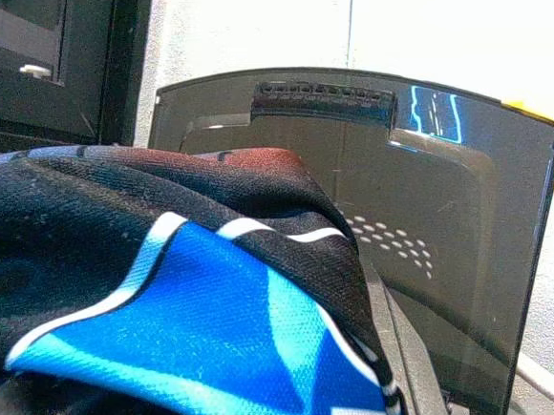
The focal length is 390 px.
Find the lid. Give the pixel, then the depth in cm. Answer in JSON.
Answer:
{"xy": [431, 220], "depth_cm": 33.6}

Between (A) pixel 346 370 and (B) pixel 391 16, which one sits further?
(B) pixel 391 16

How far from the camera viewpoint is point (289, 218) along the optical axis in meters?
0.075

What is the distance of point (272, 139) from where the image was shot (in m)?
0.393

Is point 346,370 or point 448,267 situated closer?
point 346,370

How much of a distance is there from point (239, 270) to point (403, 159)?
31.1 centimetres

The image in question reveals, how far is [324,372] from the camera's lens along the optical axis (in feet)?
0.198

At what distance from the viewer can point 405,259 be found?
0.346m

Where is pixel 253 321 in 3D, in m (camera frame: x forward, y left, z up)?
(0.060, 0.004, -0.018)

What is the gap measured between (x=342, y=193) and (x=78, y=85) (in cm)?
46.7

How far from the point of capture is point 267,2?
0.613 m

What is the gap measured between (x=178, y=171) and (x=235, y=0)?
2.156ft

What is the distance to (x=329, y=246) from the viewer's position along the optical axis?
0.230 ft

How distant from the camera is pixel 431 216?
0.336 metres

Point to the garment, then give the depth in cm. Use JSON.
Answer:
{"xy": [163, 297], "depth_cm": 6.1}

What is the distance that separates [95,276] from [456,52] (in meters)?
0.570

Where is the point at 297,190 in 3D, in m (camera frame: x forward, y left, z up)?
(0.077, -0.004, 0.003)

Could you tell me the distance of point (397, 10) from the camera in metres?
0.540

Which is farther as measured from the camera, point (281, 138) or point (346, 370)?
point (281, 138)
